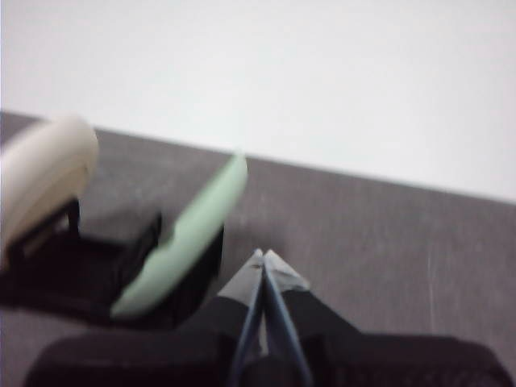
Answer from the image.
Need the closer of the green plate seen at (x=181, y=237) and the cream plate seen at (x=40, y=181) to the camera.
green plate
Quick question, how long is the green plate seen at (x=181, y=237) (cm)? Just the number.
16.4
